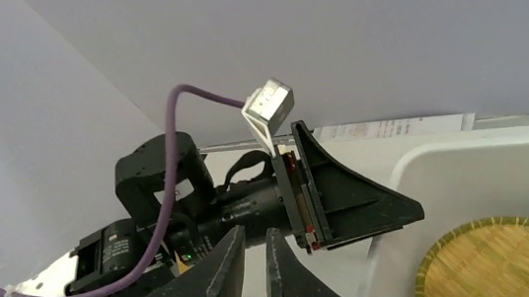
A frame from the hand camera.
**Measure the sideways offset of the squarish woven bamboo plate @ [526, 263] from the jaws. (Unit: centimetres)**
right by 25.9 centimetres

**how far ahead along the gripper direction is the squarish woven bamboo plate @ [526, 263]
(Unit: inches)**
around 4.1 inches

